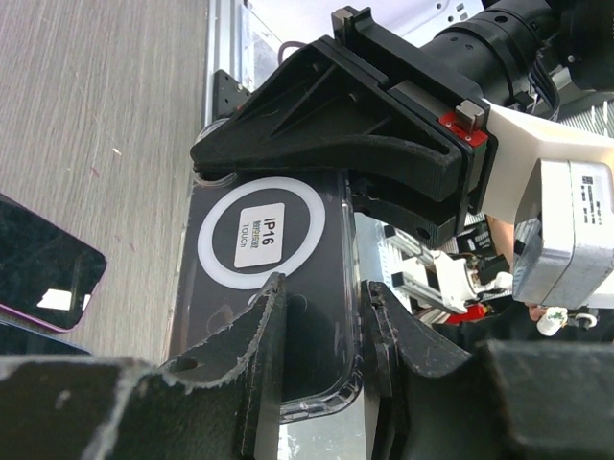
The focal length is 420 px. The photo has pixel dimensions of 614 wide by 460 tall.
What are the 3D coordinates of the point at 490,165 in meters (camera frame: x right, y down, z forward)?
(0.075, -0.026, 0.163)

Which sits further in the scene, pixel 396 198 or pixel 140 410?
pixel 396 198

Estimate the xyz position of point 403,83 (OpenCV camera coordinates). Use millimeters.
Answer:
(41, -63, 174)

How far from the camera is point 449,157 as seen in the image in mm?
147

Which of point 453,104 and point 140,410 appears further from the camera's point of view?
point 453,104

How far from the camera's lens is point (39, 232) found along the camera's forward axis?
31.5cm

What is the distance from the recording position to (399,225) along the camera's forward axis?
0.197 metres

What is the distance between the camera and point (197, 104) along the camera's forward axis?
0.522m

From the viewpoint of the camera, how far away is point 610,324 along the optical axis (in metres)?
0.912

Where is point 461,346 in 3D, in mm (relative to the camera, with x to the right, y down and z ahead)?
(426, 319, 1104)

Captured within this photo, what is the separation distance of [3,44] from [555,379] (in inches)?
17.26

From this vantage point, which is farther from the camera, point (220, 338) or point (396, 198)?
point (396, 198)

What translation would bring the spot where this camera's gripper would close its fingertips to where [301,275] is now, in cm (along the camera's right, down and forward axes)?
(-1.0, -0.2, 0.6)

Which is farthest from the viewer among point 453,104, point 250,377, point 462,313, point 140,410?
point 462,313

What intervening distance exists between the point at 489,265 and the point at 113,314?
90.2 cm

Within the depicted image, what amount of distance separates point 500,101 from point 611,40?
0.153ft

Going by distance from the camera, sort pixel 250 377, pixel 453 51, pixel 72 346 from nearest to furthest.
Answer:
pixel 250 377
pixel 453 51
pixel 72 346

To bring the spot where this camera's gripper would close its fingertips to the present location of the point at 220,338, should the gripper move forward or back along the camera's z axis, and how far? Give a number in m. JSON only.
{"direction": "back", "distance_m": 0.060}

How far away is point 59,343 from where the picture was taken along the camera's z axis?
0.305 metres

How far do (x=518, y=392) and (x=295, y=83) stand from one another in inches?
7.53

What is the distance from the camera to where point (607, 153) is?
131 millimetres

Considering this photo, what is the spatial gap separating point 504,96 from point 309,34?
66.0 cm

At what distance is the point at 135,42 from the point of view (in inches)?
18.43

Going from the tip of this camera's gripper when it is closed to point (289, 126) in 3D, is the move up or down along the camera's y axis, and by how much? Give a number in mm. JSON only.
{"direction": "up", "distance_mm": 66}

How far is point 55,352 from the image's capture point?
30.1 centimetres

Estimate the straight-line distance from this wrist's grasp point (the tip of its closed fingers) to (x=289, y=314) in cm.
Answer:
1.8

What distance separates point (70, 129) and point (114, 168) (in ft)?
0.153
